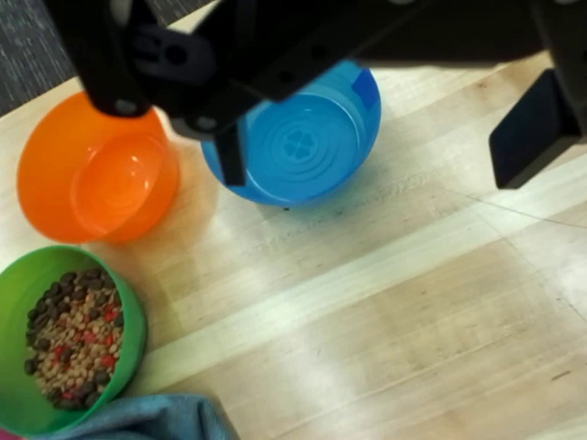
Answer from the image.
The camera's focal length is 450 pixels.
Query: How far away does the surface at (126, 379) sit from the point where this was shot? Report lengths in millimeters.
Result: approximately 386 mm
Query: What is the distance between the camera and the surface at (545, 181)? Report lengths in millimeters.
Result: approximately 384 mm
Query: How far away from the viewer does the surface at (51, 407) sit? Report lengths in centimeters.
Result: approximately 39.8 cm
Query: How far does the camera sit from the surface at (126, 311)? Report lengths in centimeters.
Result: approximately 37.1 cm
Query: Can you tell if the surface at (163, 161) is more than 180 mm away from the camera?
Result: yes
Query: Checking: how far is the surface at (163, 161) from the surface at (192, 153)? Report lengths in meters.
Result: approximately 0.045 m
